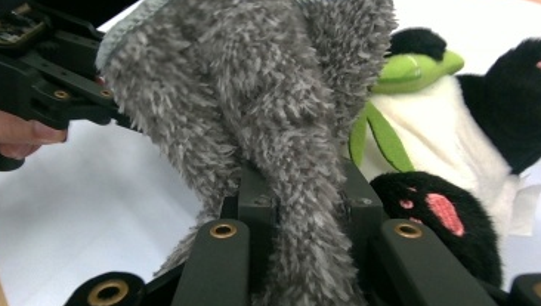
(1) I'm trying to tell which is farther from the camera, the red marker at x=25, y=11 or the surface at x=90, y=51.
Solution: not found
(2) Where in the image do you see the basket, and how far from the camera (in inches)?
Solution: not in the image
